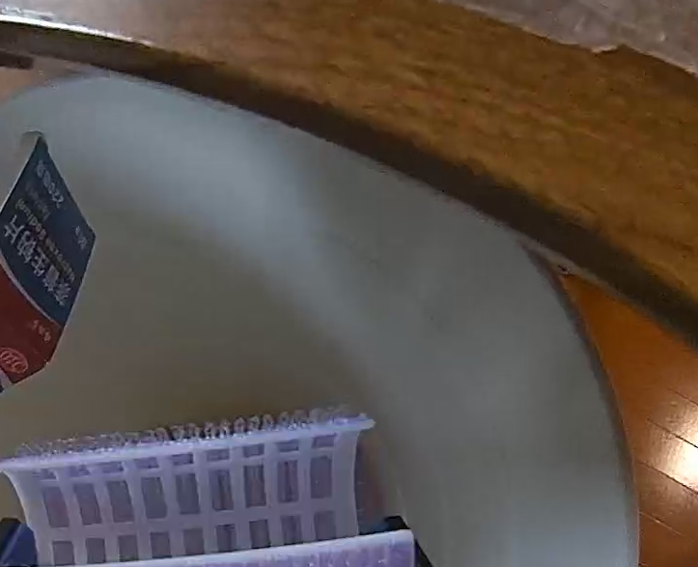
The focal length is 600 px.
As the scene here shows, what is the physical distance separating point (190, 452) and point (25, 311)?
51 mm

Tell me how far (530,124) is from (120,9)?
66 mm

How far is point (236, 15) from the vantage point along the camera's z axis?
0.08 metres

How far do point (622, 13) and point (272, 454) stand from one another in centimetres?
10.4

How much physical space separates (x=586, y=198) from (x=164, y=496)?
87mm

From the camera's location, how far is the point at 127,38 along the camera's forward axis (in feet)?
0.27

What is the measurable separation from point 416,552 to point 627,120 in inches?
3.09

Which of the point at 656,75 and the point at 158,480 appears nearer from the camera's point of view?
the point at 656,75

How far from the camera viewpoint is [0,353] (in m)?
0.12

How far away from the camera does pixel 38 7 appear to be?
9.0 centimetres

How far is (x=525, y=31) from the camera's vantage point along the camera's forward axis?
0.08 metres

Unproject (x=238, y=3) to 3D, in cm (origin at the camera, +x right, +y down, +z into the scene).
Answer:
(-1.5, -4.4, 8.6)

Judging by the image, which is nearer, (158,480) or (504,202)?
(504,202)

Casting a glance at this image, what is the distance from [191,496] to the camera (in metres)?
0.10

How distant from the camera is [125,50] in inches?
3.32

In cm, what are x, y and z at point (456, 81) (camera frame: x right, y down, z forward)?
(1.5, -2.7, 7.7)

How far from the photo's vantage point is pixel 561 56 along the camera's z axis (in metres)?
0.08

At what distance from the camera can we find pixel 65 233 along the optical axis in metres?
0.13

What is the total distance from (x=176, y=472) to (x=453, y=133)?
7.7 cm

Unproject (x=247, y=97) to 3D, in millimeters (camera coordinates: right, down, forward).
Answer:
(-13, -26, 80)
